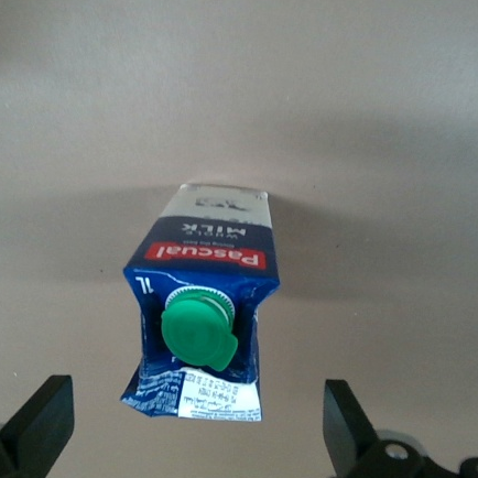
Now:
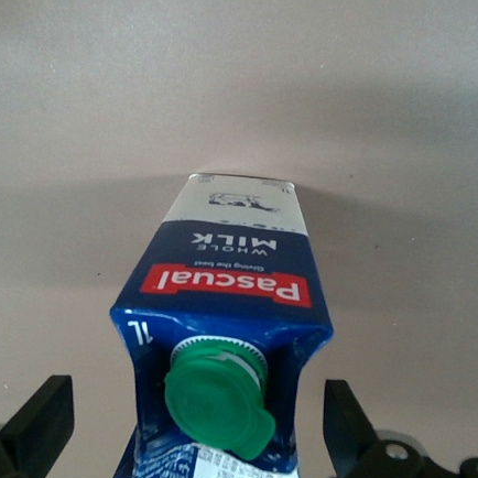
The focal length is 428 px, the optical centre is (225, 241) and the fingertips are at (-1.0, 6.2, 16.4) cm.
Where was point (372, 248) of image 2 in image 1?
[334, 247]
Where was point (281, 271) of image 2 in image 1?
[247, 247]
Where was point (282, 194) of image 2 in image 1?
[255, 200]
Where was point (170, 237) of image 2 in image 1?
[164, 226]
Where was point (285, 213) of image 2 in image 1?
[256, 212]
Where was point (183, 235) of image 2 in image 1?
[175, 225]
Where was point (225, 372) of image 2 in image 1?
[204, 308]
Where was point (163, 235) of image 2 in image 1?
[159, 225]
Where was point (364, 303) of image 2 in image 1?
[326, 294]
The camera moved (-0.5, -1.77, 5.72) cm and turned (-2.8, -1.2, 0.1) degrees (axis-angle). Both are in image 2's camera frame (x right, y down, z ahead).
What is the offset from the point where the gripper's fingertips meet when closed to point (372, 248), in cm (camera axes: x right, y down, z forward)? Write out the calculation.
In image 1: (334, 247)
Lens distortion: small
Without the rotation = (334, 247) rotated by (2.8, 1.2, -0.1) degrees = (344, 226)
Shift in x = 344 - 372 = -28 px
Pixels from centre = 344 - 225 = 119 px
Depth = (focal length * move right - pixels from centre * move ahead) / shift = (428 * (-0.5) - 119 * 5.72) / (-28) = (-214 - 680.68) / (-28) = -894.68 / (-28) = 32.0 cm
Right of the camera = (x - centre x) * depth / focal length = (372 - 225) * 32.0 / 428 = 11.0 cm
Down from the camera = (y - centre y) * depth / focal length = (248 - 241) * 32.0 / 428 = 0.5 cm
Offset = (right, down, depth) - fingertips = (11.0, 0.5, 32.0) - (-1.0, 6.2, 16.4) = (12.0, -5.7, 15.6) cm
Between the fingers? no
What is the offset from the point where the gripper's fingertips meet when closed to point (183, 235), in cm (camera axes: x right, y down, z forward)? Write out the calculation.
In image 1: (175, 225)
Lens distortion: small
Without the rotation = (175, 225) rotated by (2.8, 1.2, -0.1) degrees = (184, 204)
Shift in y = 204 - 235 = -31 px
Pixels from centre = 204 - 241 = -37 px
Depth = (focal length * move down - pixels from centre * move ahead) / shift = (428 * (-1.77) - (-37) * 5.72) / (-31) = (-757.56 - (-211.64)) / (-31) = -545.92 / (-31) = 17.6 cm
Right of the camera = (x - centre x) * depth / focal length = (183 - 225) * 17.6 / 428 = -1.7 cm
Down from the camera = (y - centre y) * depth / focal length = (235 - 241) * 17.6 / 428 = -0.2 cm
Offset = (right, down, depth) - fingertips = (-1.7, -0.2, 17.6) - (-1.0, 6.2, 16.4) = (-0.7, -6.4, 1.2) cm
Between the fingers? no
